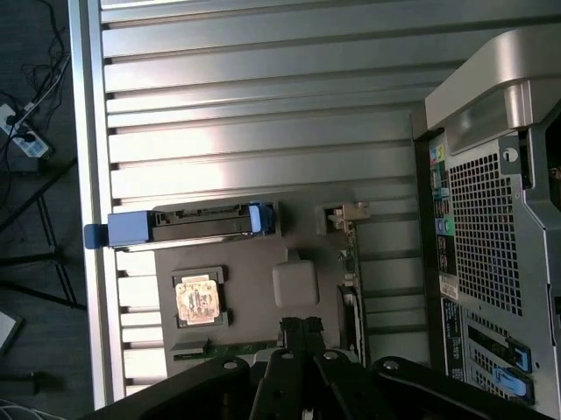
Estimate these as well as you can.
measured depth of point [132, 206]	38.0 centimeters
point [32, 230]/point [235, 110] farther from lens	point [32, 230]
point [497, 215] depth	24.0 centimeters
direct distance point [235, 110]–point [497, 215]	26.8 centimeters
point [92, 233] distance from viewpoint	21.3 centimeters
